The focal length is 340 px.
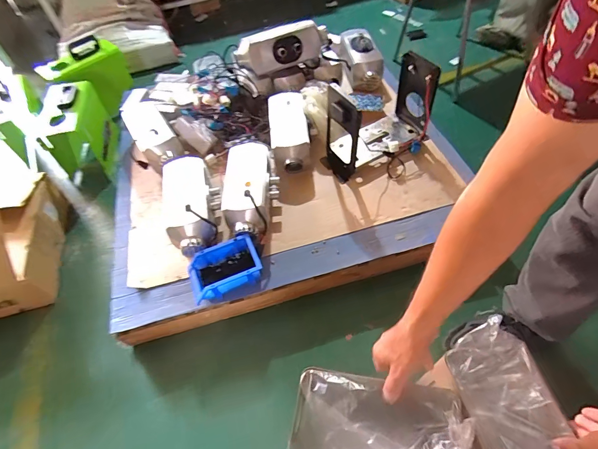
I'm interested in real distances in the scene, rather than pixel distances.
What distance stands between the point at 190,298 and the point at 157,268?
0.14 m

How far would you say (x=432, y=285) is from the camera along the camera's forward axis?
41.5 cm

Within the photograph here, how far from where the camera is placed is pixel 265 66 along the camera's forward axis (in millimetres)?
1196

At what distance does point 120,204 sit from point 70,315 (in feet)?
1.15

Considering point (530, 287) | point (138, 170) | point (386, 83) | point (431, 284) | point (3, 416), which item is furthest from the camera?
point (386, 83)

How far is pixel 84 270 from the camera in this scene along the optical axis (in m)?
1.06

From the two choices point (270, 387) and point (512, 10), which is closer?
point (270, 387)

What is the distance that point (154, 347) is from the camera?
936 millimetres

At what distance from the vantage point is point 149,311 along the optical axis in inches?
34.22

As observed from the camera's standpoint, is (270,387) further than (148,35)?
No

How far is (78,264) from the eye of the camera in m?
1.08

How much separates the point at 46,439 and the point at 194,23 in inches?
81.96

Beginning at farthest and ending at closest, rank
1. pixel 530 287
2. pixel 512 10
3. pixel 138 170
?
pixel 512 10 → pixel 138 170 → pixel 530 287

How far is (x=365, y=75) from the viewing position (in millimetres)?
1301

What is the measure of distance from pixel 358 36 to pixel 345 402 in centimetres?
131.1

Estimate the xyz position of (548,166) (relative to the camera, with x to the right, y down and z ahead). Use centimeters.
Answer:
(22.2, -5.2, 30.6)

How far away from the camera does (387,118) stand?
1.18m

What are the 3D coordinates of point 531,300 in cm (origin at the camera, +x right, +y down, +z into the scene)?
(48.3, 15.7, 71.2)

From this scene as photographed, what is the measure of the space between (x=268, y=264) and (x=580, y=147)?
0.73 metres

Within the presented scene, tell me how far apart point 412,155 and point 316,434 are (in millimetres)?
859

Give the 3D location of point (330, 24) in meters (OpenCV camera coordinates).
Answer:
(0.175, -1.115, 1.911)

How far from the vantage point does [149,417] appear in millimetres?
842

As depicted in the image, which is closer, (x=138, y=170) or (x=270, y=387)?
(x=270, y=387)
